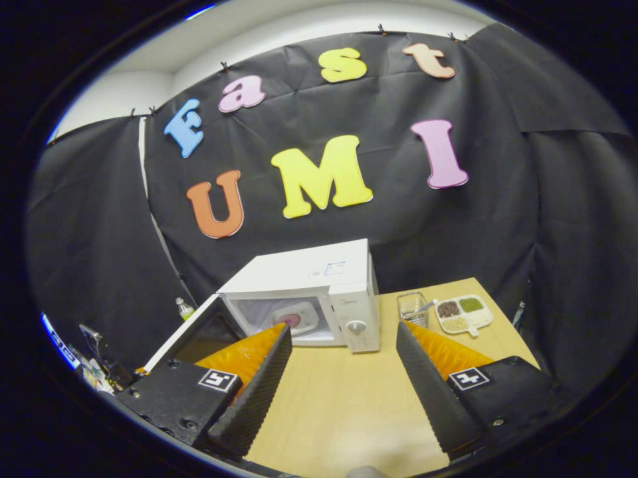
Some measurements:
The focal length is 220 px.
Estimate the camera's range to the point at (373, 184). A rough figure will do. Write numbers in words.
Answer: Seventy-seven centimetres
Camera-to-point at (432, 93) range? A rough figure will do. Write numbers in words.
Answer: Fifty-eight centimetres
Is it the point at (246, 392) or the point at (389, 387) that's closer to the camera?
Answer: The point at (246, 392)
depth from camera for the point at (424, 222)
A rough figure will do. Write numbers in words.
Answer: Seventy-five centimetres
